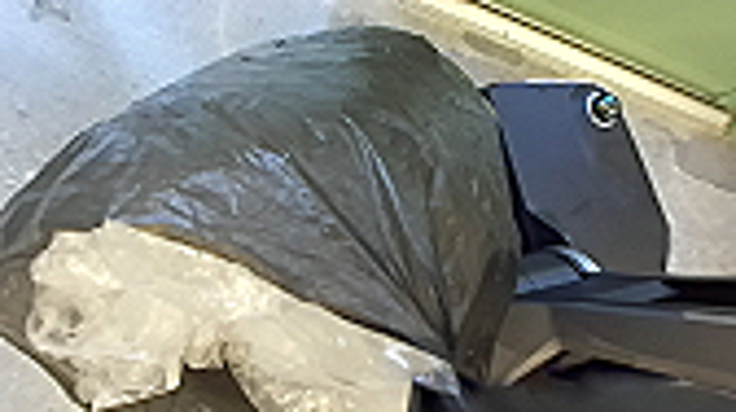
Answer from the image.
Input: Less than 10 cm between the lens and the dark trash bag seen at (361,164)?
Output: Nope
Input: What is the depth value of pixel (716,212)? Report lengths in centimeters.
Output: 111.1 cm
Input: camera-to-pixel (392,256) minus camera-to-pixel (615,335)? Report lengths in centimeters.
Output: -9.5 cm
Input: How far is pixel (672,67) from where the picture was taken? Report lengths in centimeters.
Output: 107.7 cm
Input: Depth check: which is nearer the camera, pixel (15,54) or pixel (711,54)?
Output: Pixel (15,54)
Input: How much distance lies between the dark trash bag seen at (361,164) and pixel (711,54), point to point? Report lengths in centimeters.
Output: 130.1 cm
